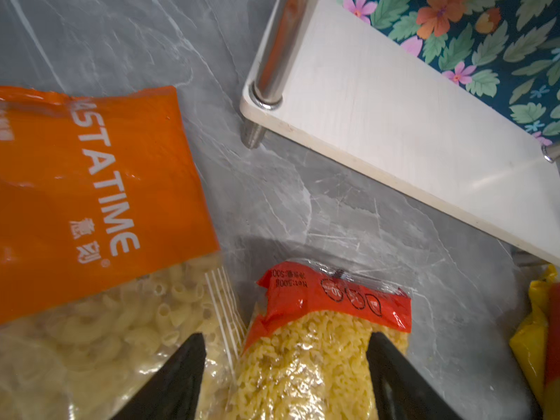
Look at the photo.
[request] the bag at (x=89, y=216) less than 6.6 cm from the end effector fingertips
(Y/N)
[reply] N
